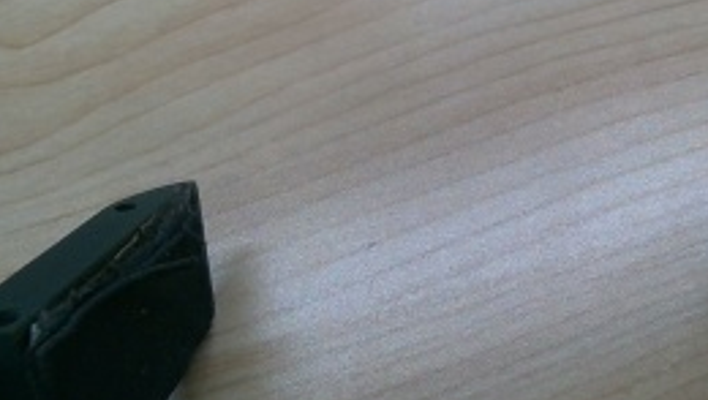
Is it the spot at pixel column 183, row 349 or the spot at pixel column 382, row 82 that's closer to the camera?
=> The spot at pixel column 183, row 349
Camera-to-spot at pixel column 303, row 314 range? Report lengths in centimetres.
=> 9.8 cm
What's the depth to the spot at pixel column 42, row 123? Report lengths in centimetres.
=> 12.0 cm
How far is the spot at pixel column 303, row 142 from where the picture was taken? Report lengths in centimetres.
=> 11.1 cm
